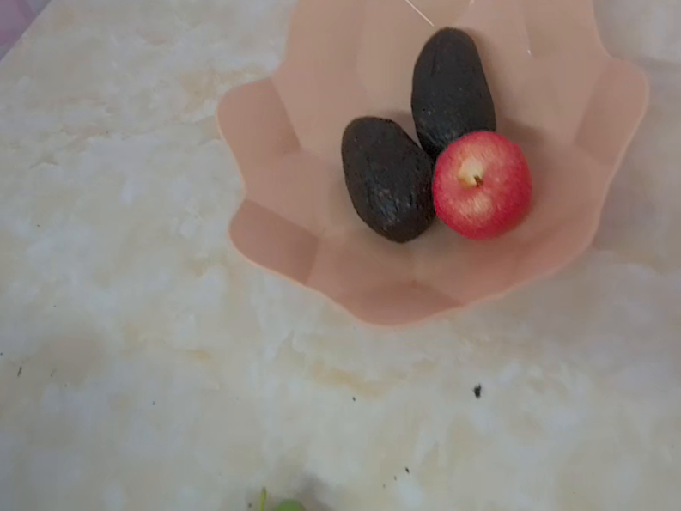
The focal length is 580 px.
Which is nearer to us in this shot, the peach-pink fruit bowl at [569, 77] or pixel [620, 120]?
Pixel [620, 120].
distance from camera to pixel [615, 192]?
0.329m.
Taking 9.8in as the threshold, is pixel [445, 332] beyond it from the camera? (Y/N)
Y.
